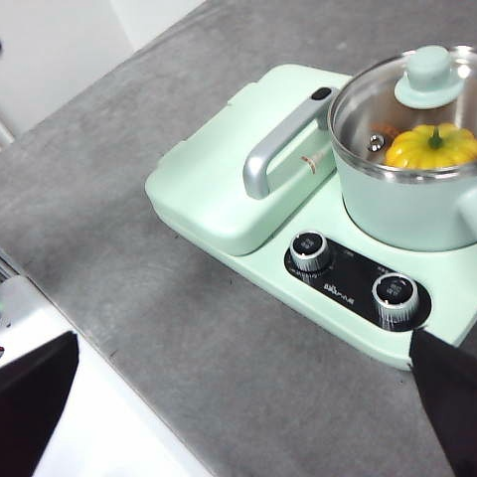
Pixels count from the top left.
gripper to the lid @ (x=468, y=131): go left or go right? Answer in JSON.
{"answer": "right"}
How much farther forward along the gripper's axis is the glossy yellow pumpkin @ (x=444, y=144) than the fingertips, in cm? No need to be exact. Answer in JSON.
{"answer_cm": 27}
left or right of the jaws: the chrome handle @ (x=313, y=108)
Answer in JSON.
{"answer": "right"}
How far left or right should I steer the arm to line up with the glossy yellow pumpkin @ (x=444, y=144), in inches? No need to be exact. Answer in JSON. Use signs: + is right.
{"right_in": 7}
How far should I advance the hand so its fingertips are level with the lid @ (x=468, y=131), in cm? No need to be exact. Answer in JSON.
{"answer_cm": 28}
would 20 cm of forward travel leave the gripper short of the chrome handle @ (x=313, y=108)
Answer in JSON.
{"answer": true}
